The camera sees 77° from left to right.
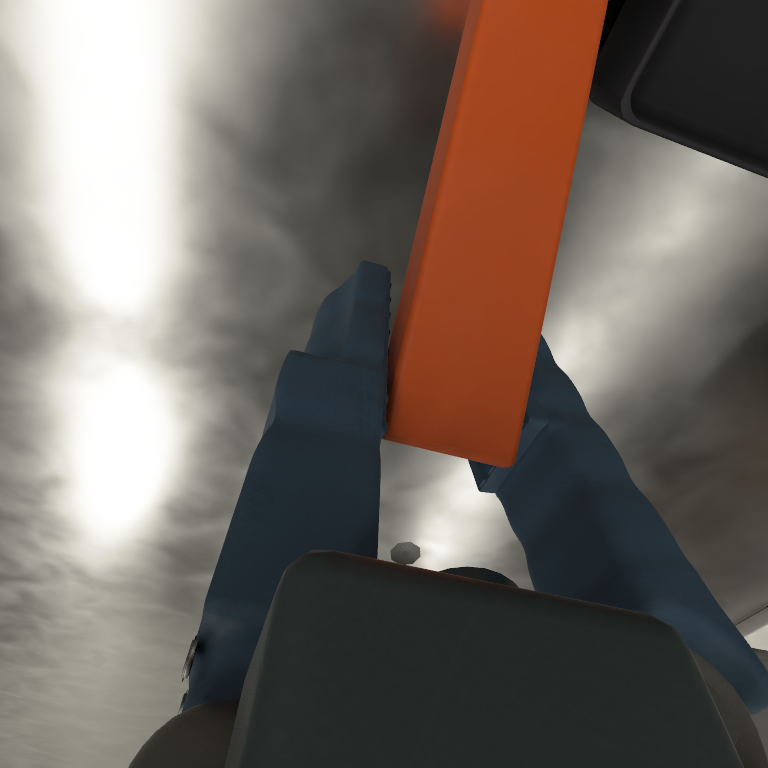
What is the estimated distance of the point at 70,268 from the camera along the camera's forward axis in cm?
26.3

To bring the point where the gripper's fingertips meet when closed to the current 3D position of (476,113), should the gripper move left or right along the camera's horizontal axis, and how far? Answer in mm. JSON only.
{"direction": "right", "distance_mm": 22}

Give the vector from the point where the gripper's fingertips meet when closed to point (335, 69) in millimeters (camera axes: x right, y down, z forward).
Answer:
(-19, -111, 53)

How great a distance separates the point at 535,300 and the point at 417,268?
0.027 m

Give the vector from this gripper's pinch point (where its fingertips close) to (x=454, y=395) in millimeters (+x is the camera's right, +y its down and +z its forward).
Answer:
(16, 24, -50)

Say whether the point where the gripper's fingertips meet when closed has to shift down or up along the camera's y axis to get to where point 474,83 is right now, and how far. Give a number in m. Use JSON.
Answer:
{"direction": "up", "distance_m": 0.044}

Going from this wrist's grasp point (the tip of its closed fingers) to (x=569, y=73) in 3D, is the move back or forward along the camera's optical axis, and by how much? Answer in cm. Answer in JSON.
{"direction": "back", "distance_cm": 4.0}

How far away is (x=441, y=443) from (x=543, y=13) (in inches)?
3.94

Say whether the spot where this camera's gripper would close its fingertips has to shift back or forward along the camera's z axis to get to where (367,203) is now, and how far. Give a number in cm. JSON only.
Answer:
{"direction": "forward", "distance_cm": 8.8}

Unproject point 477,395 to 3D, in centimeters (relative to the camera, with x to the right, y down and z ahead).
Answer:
(2.0, 0.2, 10.0)

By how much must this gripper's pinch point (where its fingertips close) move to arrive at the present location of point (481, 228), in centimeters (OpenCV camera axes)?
(2.3, -1.2, -4.7)

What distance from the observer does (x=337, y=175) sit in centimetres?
22.9

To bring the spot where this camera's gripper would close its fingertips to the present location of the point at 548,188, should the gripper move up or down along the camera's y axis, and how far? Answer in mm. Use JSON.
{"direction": "up", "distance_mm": 22}

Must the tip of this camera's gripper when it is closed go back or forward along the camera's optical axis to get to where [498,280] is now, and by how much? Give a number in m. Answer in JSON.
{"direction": "back", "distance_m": 0.047}

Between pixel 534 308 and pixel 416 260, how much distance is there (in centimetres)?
2.8

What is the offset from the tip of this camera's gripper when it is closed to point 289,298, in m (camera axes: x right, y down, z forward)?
(-0.052, -0.027, 0.123)

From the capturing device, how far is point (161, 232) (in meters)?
0.249

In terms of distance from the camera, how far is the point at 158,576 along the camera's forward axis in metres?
0.471

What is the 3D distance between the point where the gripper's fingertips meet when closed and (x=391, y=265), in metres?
0.117

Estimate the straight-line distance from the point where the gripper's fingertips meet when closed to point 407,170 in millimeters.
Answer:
112
